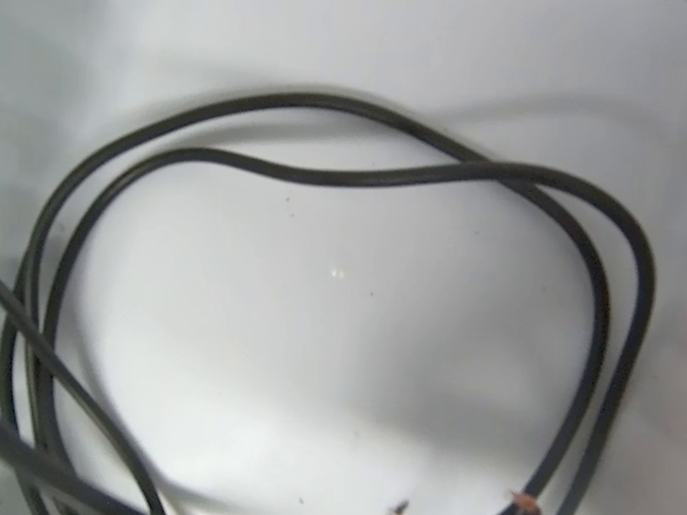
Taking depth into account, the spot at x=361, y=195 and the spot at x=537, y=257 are 1.6 in apart.
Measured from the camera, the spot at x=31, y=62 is 4.7 in away.
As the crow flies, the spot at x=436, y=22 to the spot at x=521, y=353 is 2.8 in.
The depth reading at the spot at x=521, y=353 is 5.0 in.
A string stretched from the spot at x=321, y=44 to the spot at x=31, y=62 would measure 2.4 in.
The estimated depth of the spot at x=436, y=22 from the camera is 5.1 in.
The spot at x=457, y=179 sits 5.0 in from the camera.
